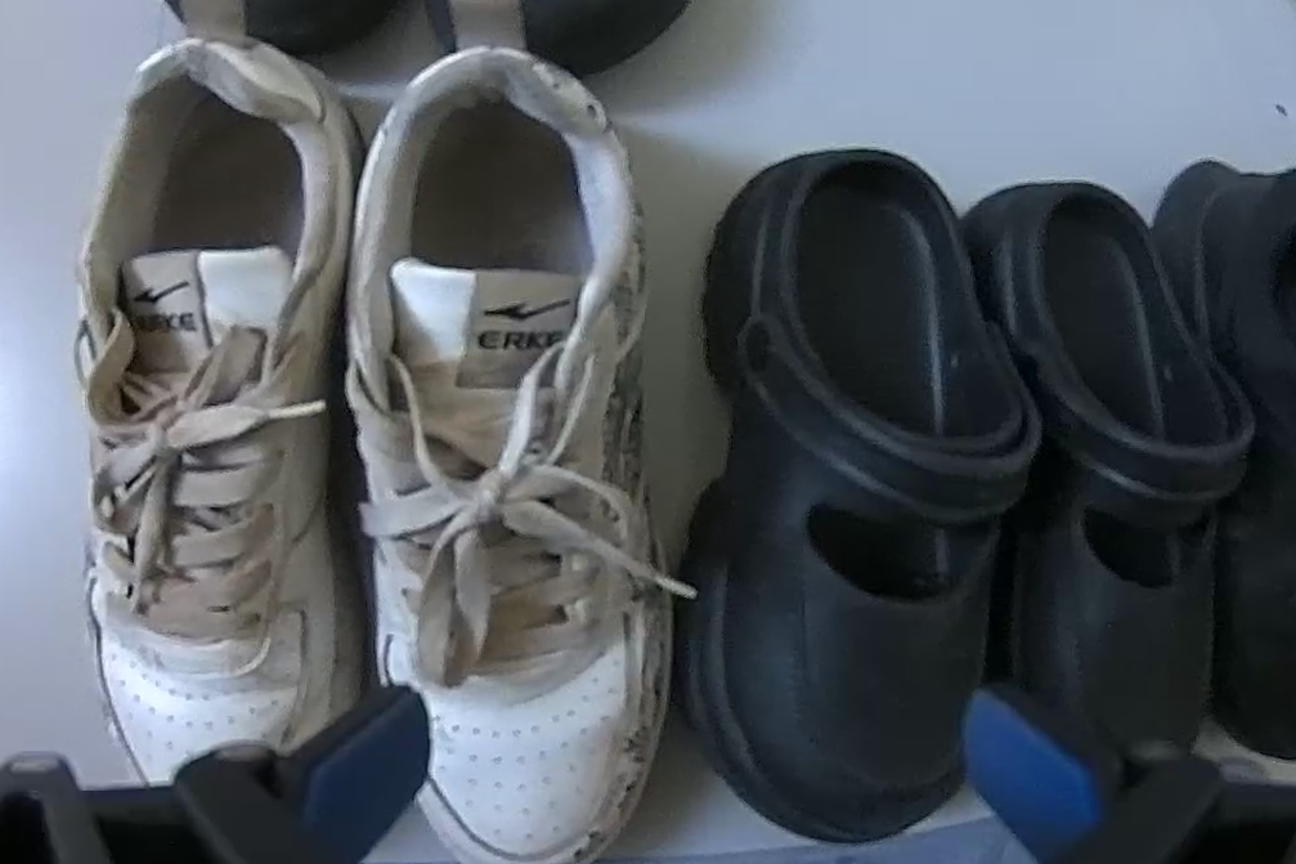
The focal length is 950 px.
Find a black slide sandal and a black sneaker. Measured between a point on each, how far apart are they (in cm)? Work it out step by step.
Black slide sandal: pixel (886, 433), depth ≈ 28.4 cm
Black sneaker: pixel (1279, 271), depth ≈ 35.6 cm
Offset in the image plane ≈ 21.4 cm
Depth offset = 35.6 - 28.4 = 7.2 cm
Distance = √(offset in the image plane² + depth offset²) = √(21.4² + 7.2²) = 22.6 cm
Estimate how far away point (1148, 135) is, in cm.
43.2
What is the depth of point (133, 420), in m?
0.244
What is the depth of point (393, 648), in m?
0.297
